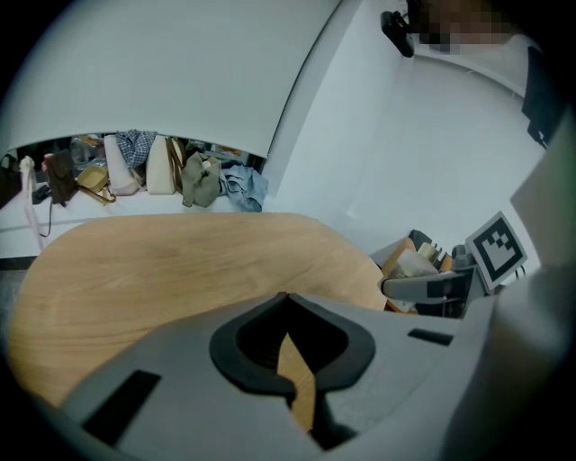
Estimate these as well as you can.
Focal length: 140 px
Prompt: Distance between the surface at [399, 179] and the surface at [208, 243] please
(in centimeters)
Response: 166.6

Prompt: Is it the surface at [320, 262] or the surface at [399, 179] that's closer to the camera?
Response: surface at [320, 262]

Prompt: Tell me the distance between the camera and the surface at [212, 137]. (in centimeters)
Response: 60.0

Prompt: What's the z-distance of the surface at [195, 192] from the camera? (in centimeters)
Response: 48.8

Prompt: Length of the straight line joining the surface at [267, 252] and the surface at [195, 192]? (in centimeters)
Response: 42.4

Prompt: From where the camera stands, is the surface at [236, 121] or the surface at [208, 243] closer?
Response: surface at [208, 243]

Prompt: Estimate the distance between the camera and the surface at [267, 252]. (in centimeters)
Response: 32.1

